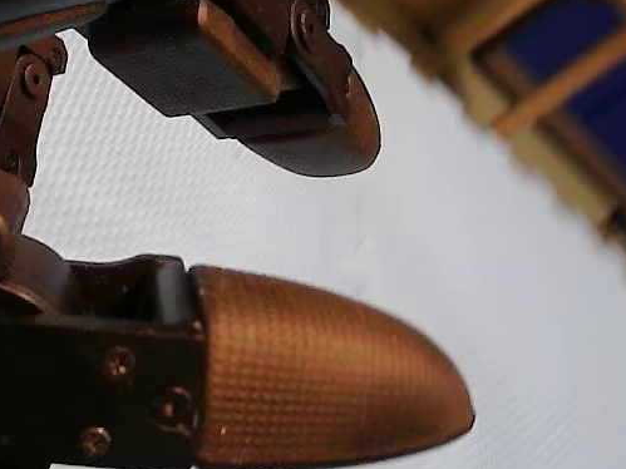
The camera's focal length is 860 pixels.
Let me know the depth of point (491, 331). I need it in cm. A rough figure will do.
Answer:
The camera sees point (491, 331) at a depth of 46 cm.
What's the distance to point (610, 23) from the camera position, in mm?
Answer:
From the viewpoint of this photo, point (610, 23) is 2665 mm away.
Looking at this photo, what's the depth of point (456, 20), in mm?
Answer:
The z-distance from the camera to point (456, 20) is 2742 mm.
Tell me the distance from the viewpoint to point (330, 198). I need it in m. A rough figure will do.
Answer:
The range from the camera to point (330, 198) is 0.41 m.
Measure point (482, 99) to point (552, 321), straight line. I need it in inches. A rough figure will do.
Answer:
The Euclidean distance from point (482, 99) to point (552, 321) measures 95 in.
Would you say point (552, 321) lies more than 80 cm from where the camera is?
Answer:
nope
